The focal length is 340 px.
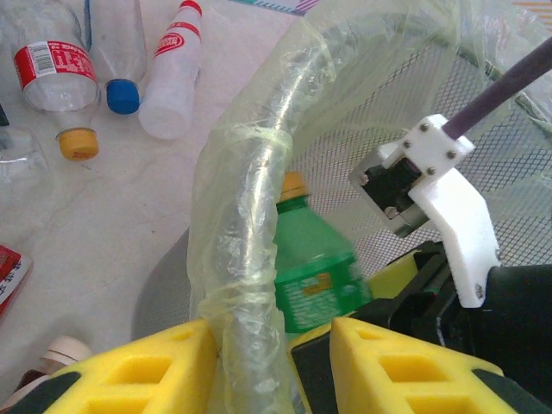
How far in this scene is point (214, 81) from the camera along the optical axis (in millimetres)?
446

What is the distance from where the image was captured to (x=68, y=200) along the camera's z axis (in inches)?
12.22

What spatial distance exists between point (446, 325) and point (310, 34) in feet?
0.357

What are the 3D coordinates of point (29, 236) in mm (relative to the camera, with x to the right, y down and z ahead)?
(-206, 24, 286)

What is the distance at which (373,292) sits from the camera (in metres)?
0.214

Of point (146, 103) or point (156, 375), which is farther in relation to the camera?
point (146, 103)

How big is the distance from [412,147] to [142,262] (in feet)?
0.906

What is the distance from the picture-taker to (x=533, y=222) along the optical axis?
0.204 metres

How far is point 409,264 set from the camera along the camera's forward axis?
0.198 meters

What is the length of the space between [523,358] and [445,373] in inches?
3.32

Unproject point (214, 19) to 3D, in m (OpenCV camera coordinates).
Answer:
(-0.082, -0.271, 0.483)

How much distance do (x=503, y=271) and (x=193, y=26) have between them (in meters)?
0.404

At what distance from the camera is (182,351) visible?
0.070 metres

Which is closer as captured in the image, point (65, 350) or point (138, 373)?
point (138, 373)

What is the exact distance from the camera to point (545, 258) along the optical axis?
207 millimetres

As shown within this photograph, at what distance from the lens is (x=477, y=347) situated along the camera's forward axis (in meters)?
0.130

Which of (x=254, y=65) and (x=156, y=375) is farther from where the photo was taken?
(x=254, y=65)

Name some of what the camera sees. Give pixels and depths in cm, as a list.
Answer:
- liner-covered bin (249, 216): 7.7 cm
